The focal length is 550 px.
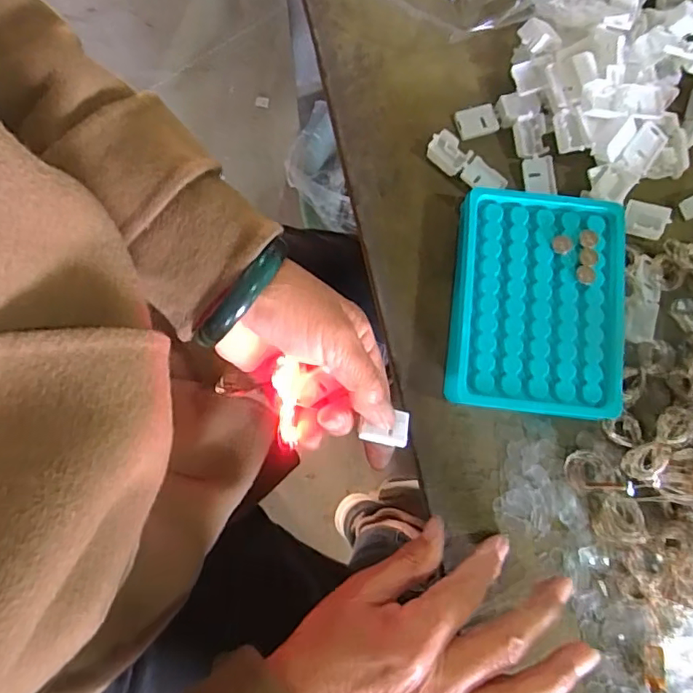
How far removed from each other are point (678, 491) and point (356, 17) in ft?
1.178

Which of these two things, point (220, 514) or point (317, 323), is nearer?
point (317, 323)

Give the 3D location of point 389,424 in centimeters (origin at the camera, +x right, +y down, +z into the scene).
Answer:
(2.3, 4.2, 29.5)

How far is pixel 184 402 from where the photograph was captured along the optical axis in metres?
0.363

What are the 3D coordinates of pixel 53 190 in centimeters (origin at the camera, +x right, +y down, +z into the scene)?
(-10.2, -5.5, 19.1)

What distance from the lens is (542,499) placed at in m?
0.322

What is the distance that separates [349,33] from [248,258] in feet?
0.672

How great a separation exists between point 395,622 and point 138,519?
0.136 meters

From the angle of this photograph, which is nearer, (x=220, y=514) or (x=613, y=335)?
(x=613, y=335)

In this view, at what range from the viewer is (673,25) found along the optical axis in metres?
0.339

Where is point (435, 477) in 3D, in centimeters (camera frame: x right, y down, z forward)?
(5.3, 7.8, 32.5)

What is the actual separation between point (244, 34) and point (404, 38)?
91.1 centimetres

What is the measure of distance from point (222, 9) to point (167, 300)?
3.657 ft

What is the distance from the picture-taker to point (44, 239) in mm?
192

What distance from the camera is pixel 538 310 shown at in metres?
0.319

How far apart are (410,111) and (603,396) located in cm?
21.7

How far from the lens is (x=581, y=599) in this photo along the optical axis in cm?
31.4

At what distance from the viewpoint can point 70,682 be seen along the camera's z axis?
0.335m

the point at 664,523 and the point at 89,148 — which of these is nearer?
the point at 89,148

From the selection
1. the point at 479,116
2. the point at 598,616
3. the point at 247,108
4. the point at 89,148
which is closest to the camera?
the point at 89,148

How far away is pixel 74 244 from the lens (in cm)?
20.7

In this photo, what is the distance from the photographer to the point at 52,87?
247 mm

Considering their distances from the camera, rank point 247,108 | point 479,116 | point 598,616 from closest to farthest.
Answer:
point 598,616 → point 479,116 → point 247,108
